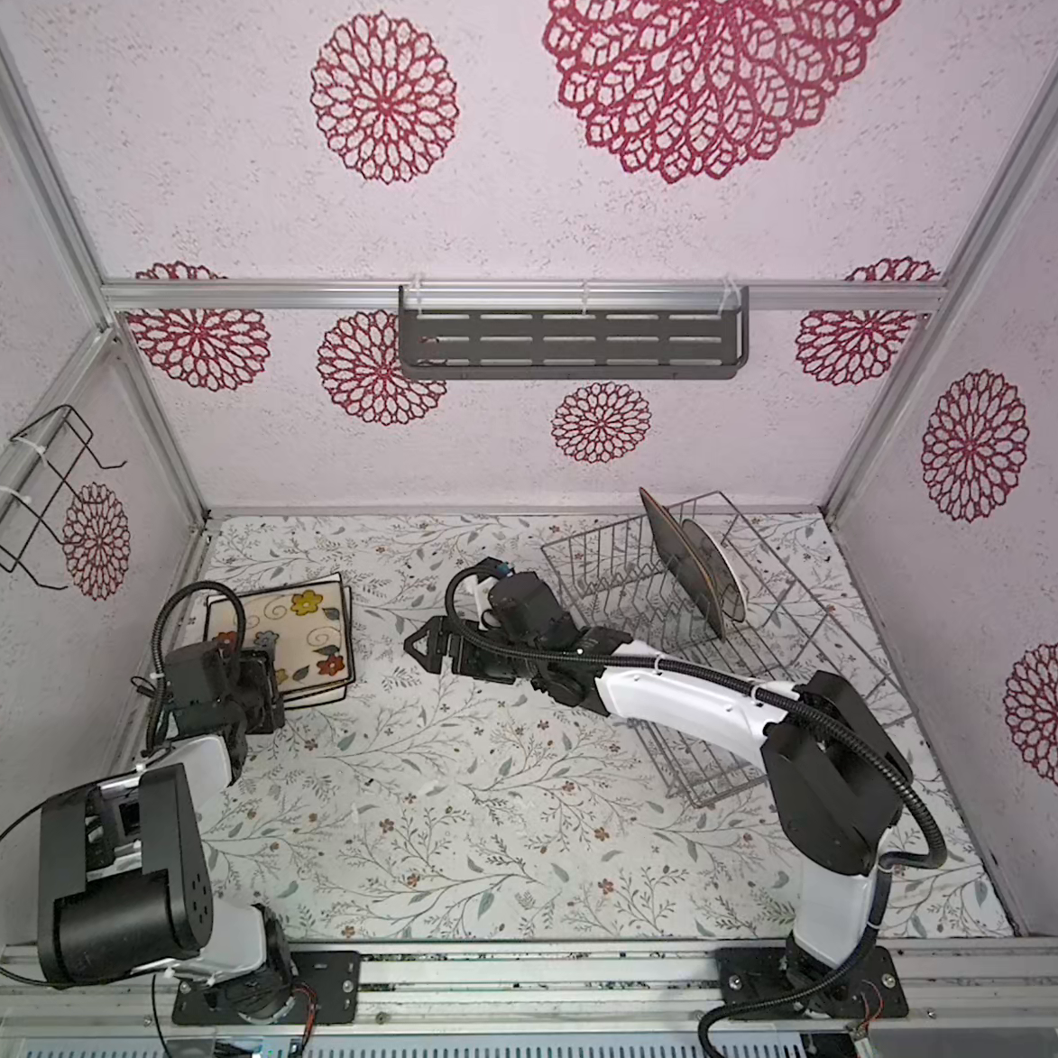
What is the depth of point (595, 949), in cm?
79.3
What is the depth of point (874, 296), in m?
0.948
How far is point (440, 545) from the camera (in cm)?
118.6
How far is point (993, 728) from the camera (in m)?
0.905
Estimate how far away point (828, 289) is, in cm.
94.4
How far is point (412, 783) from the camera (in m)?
0.916
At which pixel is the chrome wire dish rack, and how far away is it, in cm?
(696, 578), 104.7 cm
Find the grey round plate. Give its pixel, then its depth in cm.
(719, 567), 91.7 cm
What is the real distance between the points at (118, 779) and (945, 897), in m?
0.933
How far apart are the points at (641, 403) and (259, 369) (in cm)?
61.9
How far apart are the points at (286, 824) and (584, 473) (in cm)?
76.2
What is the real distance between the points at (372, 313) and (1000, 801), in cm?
109.7
